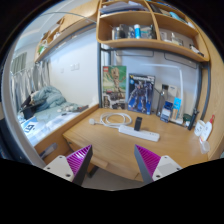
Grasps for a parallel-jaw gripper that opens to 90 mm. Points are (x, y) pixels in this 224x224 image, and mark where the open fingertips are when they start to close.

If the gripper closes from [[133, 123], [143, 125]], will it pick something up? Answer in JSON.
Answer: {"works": true}

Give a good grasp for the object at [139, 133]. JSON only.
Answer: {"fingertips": [[133, 123], [143, 124]]}

